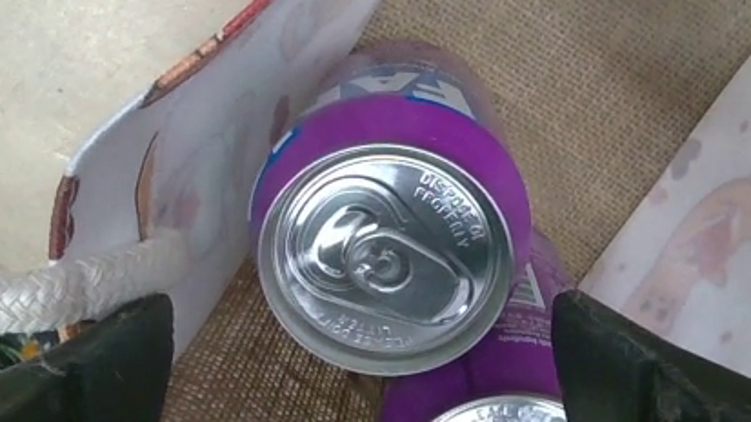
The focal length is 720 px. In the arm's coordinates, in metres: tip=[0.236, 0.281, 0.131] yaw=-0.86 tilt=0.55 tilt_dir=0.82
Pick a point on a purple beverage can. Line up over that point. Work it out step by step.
Purple beverage can: at (393, 217)
Spot straight below the gripper: (362, 294)
Offset right in the image ~ 0.007 m
Offset up in the image ~ 0.017 m
Image right, in the arm's axes = (cos(yaw), sin(yaw)) = (cos(-0.86), sin(-0.86)) = (0.652, -0.758)
Image up, in the arm's axes = (-sin(yaw), cos(yaw)) = (0.758, 0.652)
Move = offset right * image right + offset up * image up = 0.007 * (0.652, -0.758) + 0.017 * (0.758, 0.652) = (0.017, 0.006) m
New position = tip + move = (0.236, 0.281) + (0.017, 0.006) = (0.253, 0.287) m
Length of the move = sqrt(0.017**2 + 0.006**2) = 0.018 m
Already lined up (within 0.02 m)? 0.018 < 0.02, so yes
